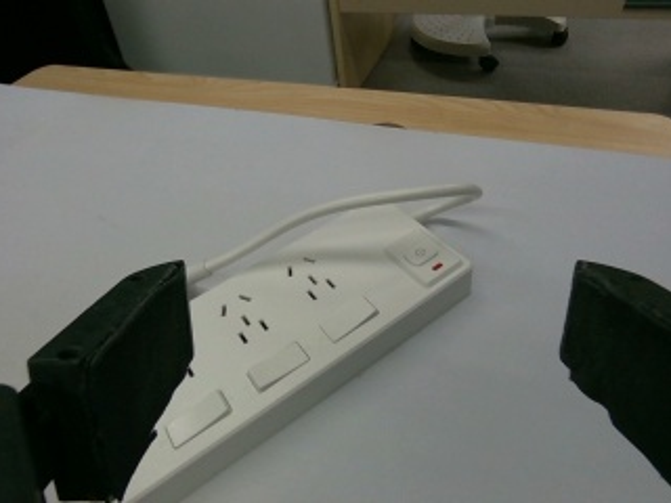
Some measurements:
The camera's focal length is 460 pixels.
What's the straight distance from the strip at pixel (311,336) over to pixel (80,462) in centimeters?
About 17.3 cm
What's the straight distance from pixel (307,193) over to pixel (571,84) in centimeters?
About 152.7 cm
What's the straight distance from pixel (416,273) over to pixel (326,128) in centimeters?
About 20.8 cm
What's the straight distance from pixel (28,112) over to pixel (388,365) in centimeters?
About 51.1 cm
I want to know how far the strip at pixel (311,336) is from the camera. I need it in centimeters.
About 23.5 cm
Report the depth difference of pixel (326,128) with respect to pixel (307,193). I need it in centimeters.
About 5.9 cm
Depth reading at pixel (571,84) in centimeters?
About 153.2 cm
